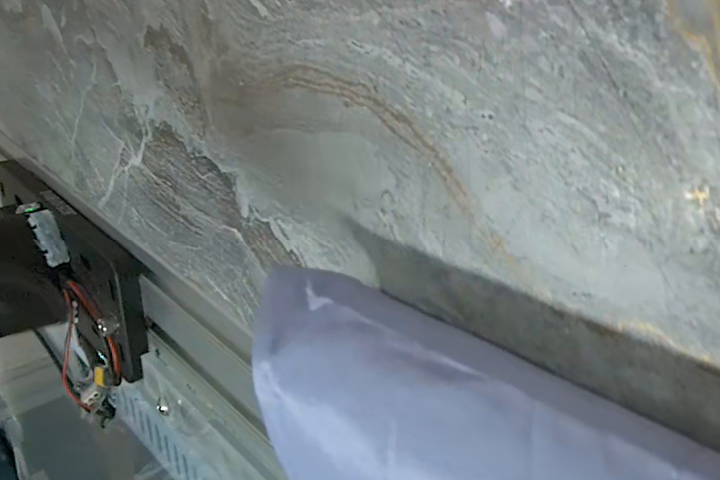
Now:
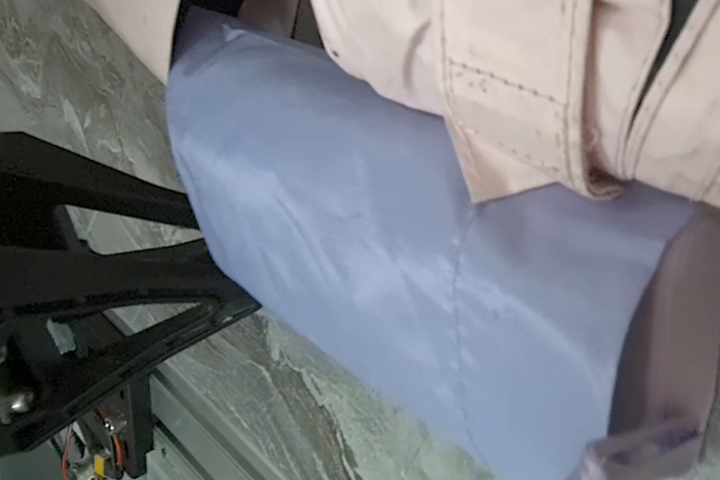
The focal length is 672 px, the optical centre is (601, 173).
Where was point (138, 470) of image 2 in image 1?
[134, 374]
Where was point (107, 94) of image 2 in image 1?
out of view
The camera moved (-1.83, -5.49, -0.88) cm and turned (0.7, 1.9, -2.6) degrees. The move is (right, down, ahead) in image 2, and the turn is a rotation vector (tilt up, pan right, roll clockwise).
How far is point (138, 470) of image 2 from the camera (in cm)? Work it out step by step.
Same point in image 1: (134, 374)
Lens distortion: small, but non-square pixels can throw off triangulation
Estimated depth: about 35.4 cm
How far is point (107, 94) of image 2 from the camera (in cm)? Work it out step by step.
Same point in image 1: out of view, so can't triangulate
Estimated depth: about 31.1 cm
